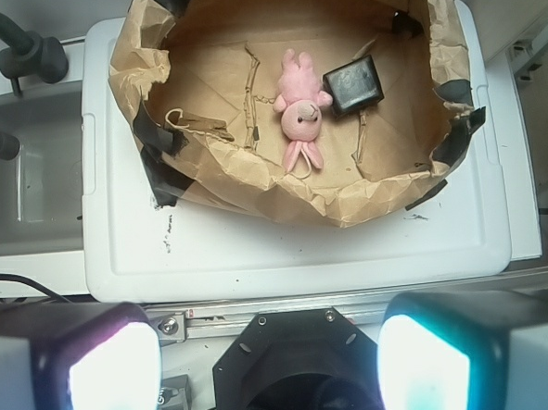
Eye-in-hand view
At what distance from the camera does the surface at [349, 68] appear?
Answer: 284 mm
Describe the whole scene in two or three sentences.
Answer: An open brown paper container, with black tape-like patches around its rim, sits on a white plastic surface. Inside it are a pink stuffed toy with long ears and a dark, box-shaped object. A grey basin is at the left, and the gripper's parts with bright glowing areas show along the bottom.
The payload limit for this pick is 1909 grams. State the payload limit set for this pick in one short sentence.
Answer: The payload limit is 1909 grams.
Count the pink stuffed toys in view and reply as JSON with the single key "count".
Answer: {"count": 1}
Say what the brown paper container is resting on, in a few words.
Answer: A white plastic surface
From this vantage point, how far off is the white tray @ [255, 255]?
Answer: 279 mm
